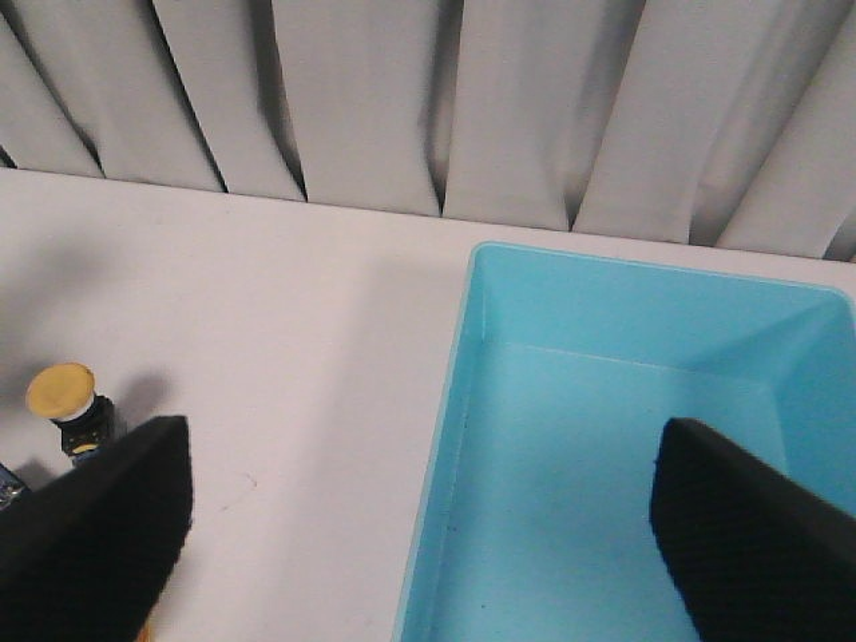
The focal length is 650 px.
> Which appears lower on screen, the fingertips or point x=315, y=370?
the fingertips
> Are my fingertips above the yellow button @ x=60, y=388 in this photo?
no
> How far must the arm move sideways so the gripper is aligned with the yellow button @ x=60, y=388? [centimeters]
21.7 centimeters to the left
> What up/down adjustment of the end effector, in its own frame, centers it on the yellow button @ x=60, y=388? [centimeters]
11.2 centimeters down
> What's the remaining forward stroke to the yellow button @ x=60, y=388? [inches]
10.0 inches
